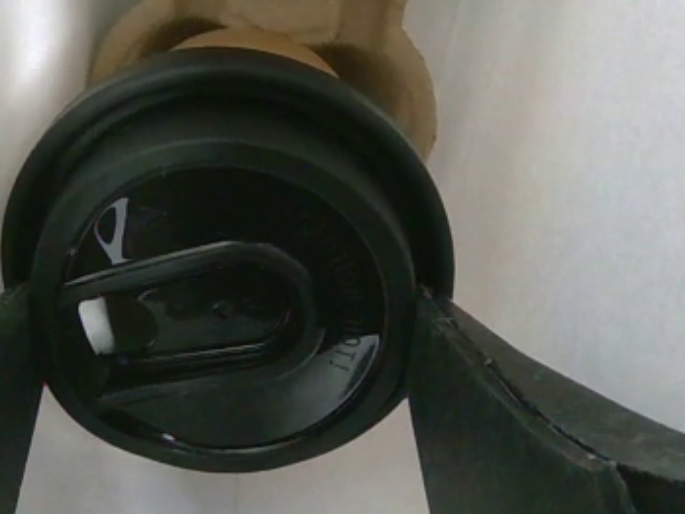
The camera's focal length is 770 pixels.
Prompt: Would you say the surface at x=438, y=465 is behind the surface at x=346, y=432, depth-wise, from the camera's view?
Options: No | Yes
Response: No

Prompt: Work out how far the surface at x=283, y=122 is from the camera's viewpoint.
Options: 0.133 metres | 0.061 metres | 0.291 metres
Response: 0.133 metres

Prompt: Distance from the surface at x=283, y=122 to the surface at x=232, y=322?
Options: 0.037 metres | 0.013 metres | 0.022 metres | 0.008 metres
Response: 0.037 metres

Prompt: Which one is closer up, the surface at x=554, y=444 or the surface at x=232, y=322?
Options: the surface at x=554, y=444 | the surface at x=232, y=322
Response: the surface at x=554, y=444

